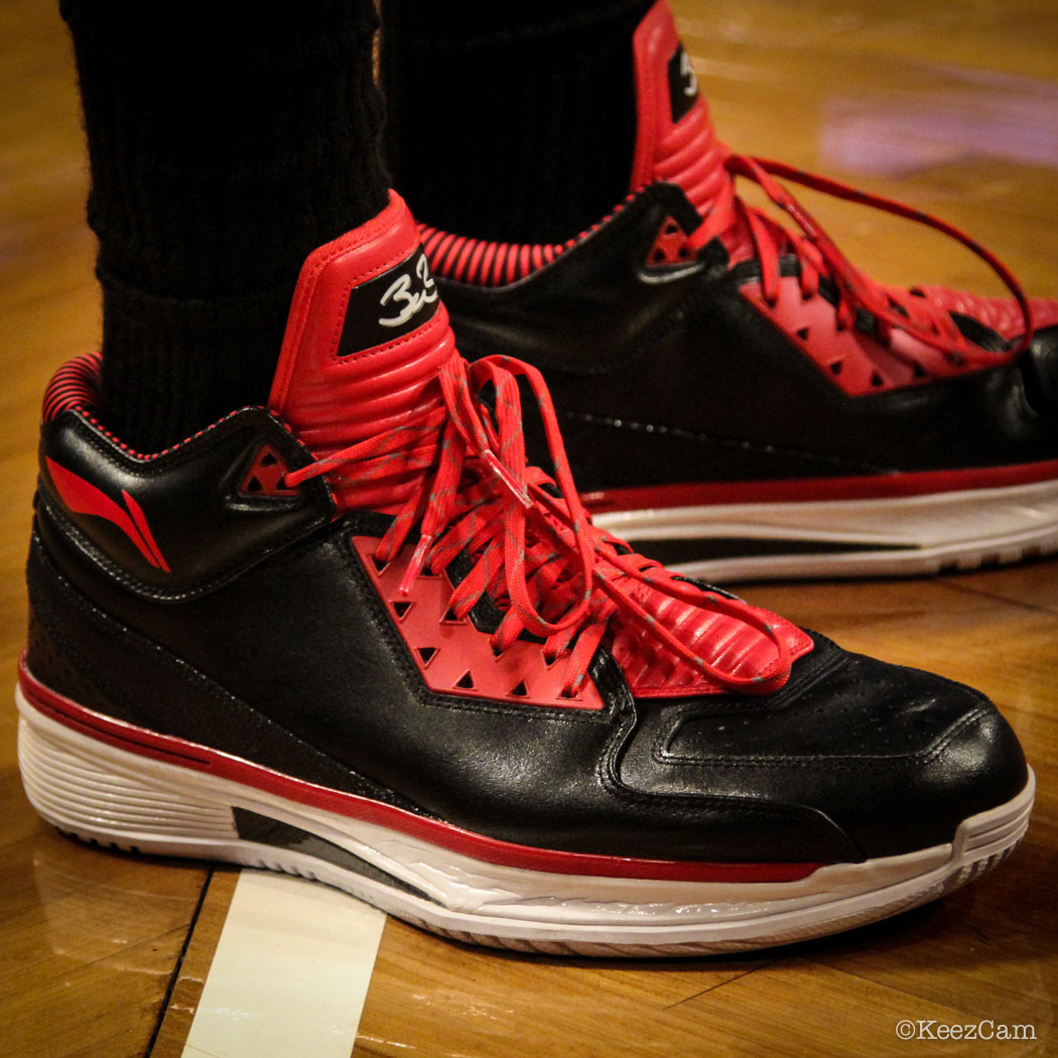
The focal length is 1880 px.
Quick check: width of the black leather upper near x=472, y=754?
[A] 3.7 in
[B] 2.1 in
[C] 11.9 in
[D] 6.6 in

A

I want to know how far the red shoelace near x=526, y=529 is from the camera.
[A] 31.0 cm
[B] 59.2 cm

B

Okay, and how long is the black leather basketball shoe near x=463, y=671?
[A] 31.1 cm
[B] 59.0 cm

A

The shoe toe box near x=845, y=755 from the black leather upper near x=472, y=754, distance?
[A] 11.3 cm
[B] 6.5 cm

A

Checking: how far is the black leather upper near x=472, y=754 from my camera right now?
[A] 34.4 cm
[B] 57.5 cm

B

